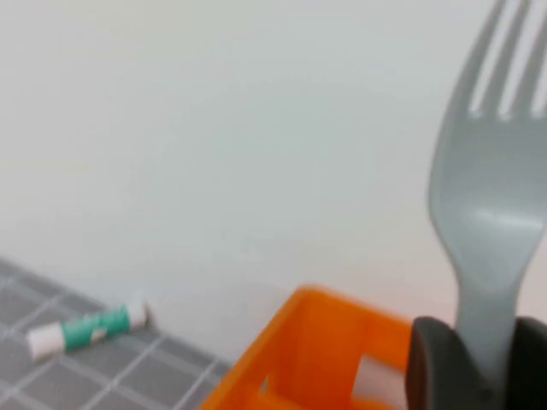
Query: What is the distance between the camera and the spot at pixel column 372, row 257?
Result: about 309 millimetres
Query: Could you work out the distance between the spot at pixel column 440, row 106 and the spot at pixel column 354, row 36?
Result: about 56 millimetres
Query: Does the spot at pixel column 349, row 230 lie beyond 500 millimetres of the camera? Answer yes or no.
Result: no
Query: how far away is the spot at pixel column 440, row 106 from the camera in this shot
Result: about 256 millimetres
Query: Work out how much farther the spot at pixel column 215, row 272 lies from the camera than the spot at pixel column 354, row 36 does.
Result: about 121 millimetres
